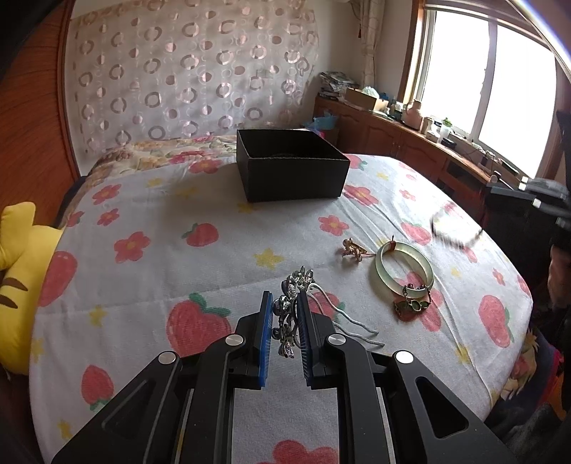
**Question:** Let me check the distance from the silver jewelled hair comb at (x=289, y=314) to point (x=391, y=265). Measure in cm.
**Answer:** 14.4 cm

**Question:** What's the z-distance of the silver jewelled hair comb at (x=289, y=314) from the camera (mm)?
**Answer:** 116 mm

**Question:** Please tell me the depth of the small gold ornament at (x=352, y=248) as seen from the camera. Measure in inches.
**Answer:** 8.4 in

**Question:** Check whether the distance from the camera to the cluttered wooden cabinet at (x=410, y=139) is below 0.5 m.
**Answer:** No

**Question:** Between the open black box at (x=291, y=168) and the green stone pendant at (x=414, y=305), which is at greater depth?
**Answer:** The open black box

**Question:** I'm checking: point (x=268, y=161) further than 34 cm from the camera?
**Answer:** No

